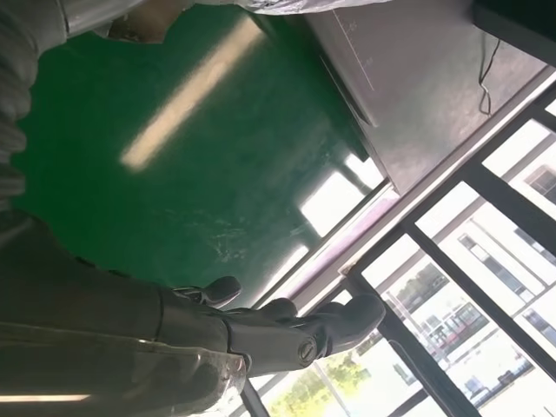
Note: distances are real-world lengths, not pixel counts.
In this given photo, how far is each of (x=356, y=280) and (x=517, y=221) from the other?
998 millimetres

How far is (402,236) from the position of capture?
2.358 meters

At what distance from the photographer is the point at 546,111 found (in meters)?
2.112

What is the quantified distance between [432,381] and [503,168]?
134.1 centimetres

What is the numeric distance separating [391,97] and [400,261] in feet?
6.932

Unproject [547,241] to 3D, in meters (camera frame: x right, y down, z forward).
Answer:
(1.486, 0.184, 2.024)

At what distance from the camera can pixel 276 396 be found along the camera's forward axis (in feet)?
8.948

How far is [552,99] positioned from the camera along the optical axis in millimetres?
2128

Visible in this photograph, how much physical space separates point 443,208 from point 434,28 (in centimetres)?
216.4

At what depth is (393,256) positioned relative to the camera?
7.854 feet

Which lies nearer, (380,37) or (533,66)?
(380,37)

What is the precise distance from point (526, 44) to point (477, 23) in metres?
0.058

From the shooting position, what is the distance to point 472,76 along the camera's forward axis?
0.525 m

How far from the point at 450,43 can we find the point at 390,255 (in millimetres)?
2127

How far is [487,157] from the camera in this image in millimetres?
2247

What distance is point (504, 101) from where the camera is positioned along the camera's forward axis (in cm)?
65.1

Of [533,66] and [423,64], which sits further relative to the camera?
[533,66]

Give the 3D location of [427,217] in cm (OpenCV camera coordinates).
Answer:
(94.9, 5.8, 235.2)

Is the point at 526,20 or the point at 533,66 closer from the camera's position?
the point at 526,20

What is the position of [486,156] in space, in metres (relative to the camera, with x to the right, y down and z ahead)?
(1.265, -0.313, 2.243)

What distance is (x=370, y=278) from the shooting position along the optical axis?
2434 millimetres
